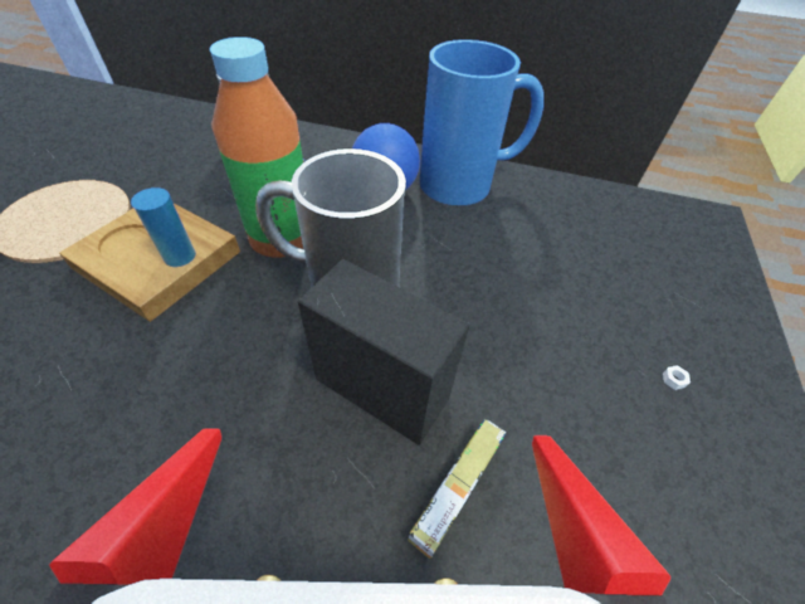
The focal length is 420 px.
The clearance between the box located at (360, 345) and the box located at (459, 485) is 2.4 cm.
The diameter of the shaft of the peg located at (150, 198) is 2.3 cm.
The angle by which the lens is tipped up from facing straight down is 39 degrees.
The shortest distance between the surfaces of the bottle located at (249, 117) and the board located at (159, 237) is 0.9 cm.
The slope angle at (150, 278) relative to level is 0 degrees.
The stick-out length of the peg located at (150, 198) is 5.2 cm.
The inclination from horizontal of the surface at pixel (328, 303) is 0 degrees.
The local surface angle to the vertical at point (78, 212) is 90 degrees.
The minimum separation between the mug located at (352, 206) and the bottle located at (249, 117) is 1.0 cm.
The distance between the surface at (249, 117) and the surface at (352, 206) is 8.5 cm.
